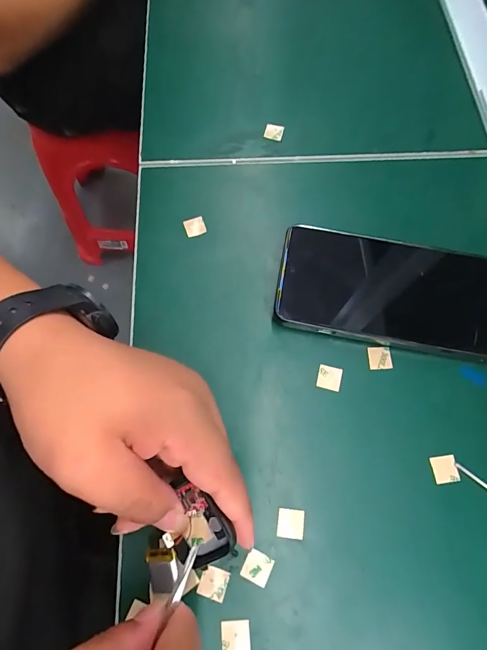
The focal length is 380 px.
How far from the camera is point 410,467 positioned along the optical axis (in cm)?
23.5

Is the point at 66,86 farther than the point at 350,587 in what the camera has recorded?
Yes

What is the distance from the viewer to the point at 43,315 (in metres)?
0.19

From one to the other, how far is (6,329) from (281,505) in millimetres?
180

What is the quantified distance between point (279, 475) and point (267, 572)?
2.05 inches

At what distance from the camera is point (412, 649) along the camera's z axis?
0.20 metres

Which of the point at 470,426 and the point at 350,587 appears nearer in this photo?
the point at 350,587

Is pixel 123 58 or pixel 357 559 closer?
pixel 357 559

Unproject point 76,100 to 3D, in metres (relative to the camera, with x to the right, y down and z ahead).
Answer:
(-0.253, -0.341, 0.573)

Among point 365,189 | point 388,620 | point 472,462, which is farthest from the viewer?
point 365,189

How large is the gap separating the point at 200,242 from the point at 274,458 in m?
0.17

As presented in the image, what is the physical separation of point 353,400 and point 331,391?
0.01m

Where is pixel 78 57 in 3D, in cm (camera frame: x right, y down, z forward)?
(-22.5, -36.5, 51.4)

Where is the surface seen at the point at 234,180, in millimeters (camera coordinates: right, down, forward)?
(-8, -117, 304)

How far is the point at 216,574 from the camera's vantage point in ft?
0.70

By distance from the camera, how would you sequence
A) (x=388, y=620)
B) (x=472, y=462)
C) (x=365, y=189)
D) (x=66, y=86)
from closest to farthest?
(x=388, y=620)
(x=472, y=462)
(x=365, y=189)
(x=66, y=86)

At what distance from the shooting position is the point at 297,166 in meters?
0.31

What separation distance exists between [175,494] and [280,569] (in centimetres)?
8.1

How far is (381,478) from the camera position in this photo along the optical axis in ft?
0.77

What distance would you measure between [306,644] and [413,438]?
130 millimetres

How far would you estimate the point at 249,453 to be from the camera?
235 millimetres

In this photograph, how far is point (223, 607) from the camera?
20.9 centimetres

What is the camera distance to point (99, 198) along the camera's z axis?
1.17 metres
